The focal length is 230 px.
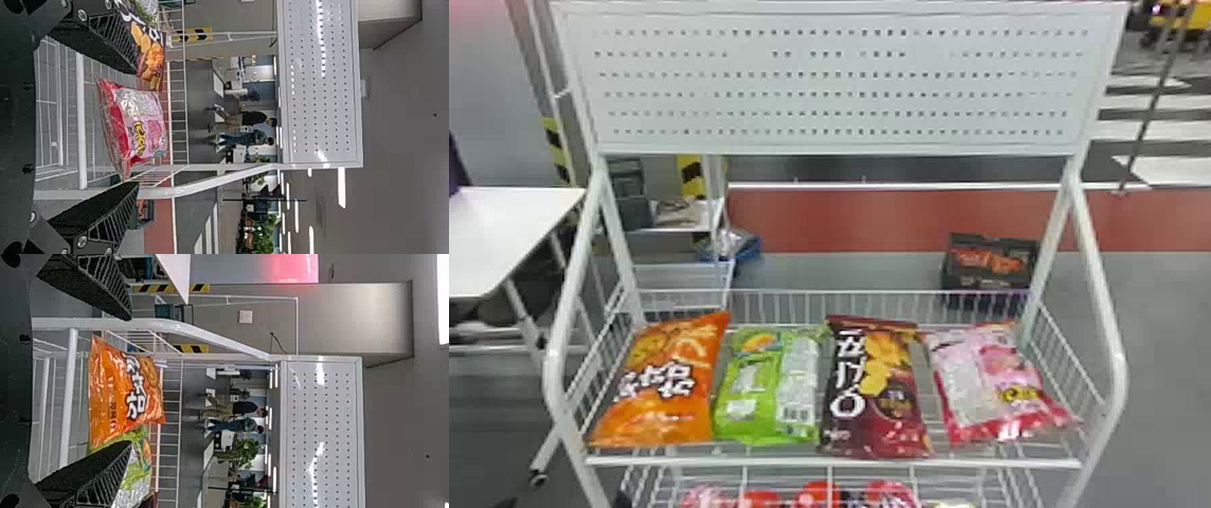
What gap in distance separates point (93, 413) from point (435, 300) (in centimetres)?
254.3

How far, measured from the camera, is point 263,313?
2.237m

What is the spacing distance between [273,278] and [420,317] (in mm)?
1355

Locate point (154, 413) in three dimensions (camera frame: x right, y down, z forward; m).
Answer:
(-0.146, 0.071, 0.476)

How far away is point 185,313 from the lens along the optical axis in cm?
208.9

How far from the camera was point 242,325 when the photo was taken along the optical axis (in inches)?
88.51

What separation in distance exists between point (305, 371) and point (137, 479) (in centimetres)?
43.5

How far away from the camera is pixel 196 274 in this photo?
239.8 cm

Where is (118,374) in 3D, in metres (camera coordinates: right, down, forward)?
(-0.173, -0.010, 0.372)

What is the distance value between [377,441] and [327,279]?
2.946 metres

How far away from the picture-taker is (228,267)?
93.20 inches

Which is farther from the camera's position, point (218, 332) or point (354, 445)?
point (218, 332)

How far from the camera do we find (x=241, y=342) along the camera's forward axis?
2241 mm

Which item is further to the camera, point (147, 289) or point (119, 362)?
point (147, 289)

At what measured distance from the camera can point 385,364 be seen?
8.174ft

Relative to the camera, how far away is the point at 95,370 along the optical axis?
345 mm

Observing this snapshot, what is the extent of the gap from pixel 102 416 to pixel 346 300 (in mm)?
2426

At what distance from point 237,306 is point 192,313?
1.544 ft

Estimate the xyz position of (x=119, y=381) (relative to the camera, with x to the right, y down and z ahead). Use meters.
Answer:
(-0.171, 0.002, 0.375)

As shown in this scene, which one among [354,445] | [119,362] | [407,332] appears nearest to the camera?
[119,362]

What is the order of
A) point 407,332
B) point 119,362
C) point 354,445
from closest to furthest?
1. point 119,362
2. point 354,445
3. point 407,332

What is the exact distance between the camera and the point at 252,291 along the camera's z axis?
2306 mm

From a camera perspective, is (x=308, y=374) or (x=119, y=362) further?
(x=308, y=374)
